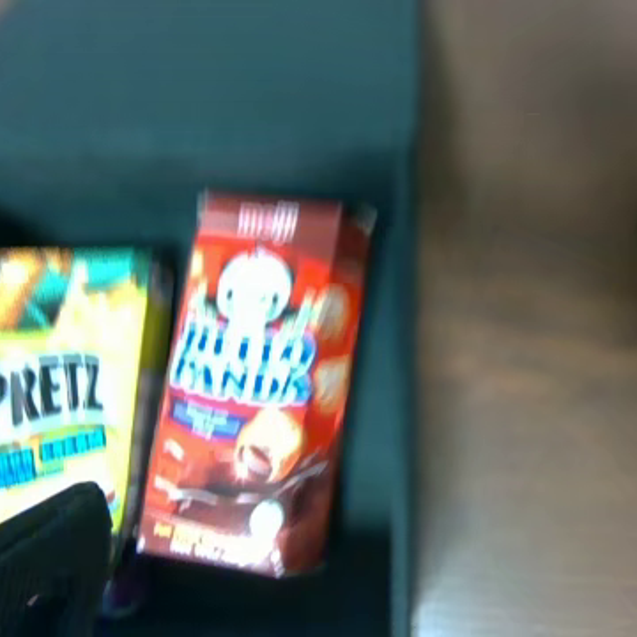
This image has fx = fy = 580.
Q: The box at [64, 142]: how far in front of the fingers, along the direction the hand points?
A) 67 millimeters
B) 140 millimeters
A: B
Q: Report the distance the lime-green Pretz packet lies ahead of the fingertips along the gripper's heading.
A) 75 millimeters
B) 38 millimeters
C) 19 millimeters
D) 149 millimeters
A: D
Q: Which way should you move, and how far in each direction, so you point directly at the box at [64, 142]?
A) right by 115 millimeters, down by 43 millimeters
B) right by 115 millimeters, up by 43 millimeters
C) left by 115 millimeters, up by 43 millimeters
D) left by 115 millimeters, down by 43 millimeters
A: C
